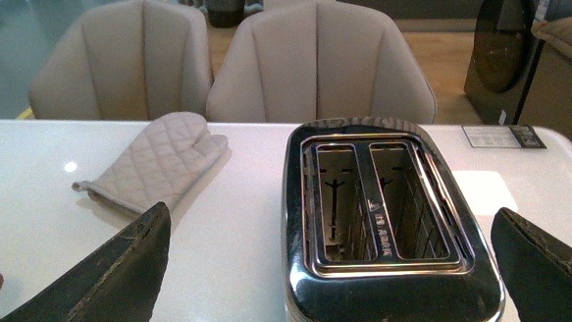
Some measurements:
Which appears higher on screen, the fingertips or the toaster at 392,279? the fingertips
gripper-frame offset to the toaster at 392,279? 5.5 cm to the right, 14.6 cm down and 10.0 cm forward
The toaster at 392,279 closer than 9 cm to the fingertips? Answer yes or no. no
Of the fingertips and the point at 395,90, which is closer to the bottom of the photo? the fingertips
